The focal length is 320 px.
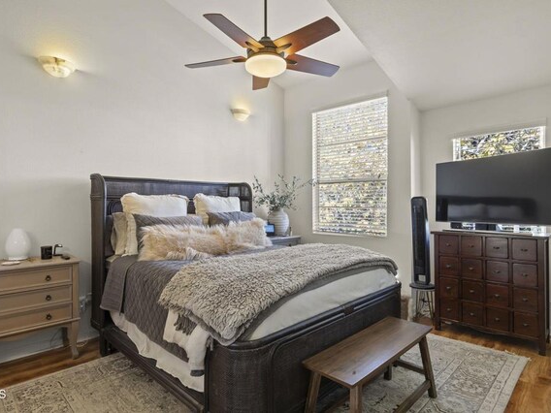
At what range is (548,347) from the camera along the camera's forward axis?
9.52ft

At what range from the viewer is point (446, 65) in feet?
9.53

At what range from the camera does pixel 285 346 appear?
160cm

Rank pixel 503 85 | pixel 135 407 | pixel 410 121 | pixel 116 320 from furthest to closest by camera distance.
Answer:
1. pixel 410 121
2. pixel 503 85
3. pixel 116 320
4. pixel 135 407

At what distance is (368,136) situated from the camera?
13.9 feet

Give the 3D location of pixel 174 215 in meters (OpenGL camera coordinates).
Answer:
(-1.00, -0.09, -3.17)

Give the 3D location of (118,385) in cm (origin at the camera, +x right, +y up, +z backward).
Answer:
(-110, -126, -227)

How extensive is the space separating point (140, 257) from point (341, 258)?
1.54m

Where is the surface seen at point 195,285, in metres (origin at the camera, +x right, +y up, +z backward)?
(-0.43, -0.42, -1.73)

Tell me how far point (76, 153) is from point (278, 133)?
114 inches

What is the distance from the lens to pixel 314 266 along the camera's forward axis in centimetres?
202

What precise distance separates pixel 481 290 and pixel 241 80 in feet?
12.6

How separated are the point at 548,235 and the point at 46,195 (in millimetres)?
4521

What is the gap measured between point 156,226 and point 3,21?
2120mm

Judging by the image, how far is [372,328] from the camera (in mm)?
2117

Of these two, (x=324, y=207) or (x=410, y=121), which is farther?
(x=324, y=207)

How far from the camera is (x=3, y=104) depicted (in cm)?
267

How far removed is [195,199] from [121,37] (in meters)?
1.85

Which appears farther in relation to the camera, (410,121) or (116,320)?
(410,121)

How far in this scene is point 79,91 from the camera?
3.07 metres

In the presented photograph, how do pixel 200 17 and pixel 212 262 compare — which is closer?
pixel 212 262

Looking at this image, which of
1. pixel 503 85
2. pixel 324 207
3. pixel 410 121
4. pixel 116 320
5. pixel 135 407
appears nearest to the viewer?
pixel 135 407

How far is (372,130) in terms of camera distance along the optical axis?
4.22 m
